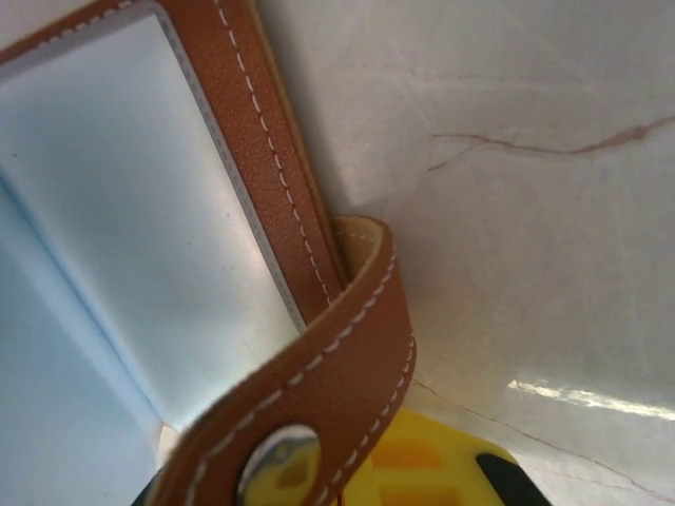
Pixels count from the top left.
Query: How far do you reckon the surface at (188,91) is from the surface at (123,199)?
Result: ~0.028 m.
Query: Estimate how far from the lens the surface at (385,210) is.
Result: ~0.067 m.
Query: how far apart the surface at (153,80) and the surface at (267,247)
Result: ~0.031 m.
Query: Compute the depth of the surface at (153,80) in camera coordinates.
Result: ~0.061 m.
